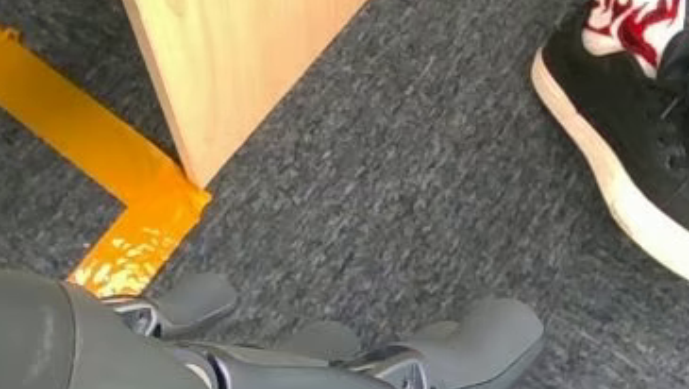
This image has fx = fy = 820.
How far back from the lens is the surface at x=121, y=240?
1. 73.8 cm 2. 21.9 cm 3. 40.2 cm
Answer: 1. 73.8 cm
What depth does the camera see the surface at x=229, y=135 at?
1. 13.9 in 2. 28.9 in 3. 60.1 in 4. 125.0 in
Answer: 2. 28.9 in
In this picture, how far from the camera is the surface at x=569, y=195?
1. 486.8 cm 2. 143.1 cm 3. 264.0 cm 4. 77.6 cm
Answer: 4. 77.6 cm
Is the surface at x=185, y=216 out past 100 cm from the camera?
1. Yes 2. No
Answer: 2. No
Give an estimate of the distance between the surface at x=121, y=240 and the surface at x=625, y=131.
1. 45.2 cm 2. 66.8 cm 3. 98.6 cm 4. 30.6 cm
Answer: 1. 45.2 cm
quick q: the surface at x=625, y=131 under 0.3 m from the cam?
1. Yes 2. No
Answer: 2. No
